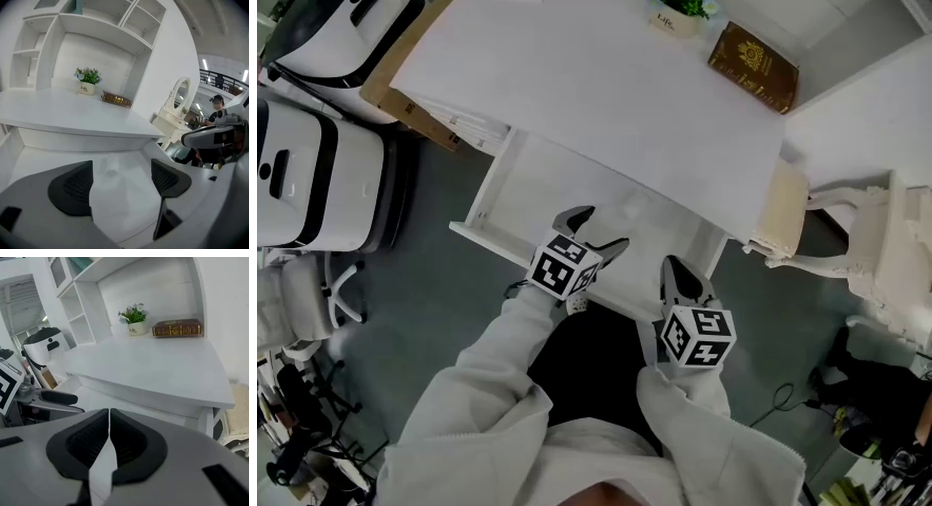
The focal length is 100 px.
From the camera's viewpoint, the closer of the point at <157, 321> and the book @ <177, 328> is the book @ <177, 328>.
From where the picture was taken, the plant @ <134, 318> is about forty-eight centimetres away.
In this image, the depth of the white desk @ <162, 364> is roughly twenty-nine centimetres.
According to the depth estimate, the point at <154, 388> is twenty-two centimetres from the camera.
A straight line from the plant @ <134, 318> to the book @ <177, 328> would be twenty-four centimetres long.
